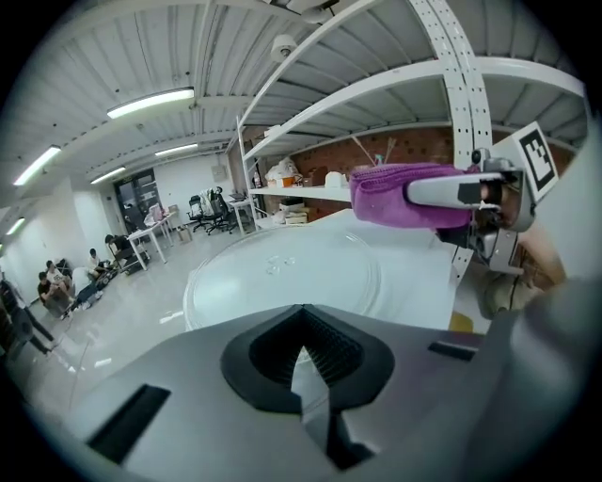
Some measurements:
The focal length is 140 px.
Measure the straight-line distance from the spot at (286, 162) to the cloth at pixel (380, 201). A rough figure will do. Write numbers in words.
One hundred sixty-three centimetres.

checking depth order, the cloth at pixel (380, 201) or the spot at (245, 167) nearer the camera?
The cloth at pixel (380, 201).

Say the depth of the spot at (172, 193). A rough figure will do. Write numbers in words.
Four hundred seven centimetres.

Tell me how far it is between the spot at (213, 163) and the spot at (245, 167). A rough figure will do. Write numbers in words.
Four hundred twenty-eight centimetres.

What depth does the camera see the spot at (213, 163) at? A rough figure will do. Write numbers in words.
Four hundred fifty centimetres.

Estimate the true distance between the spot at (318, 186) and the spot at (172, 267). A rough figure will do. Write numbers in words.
Three hundred one centimetres.

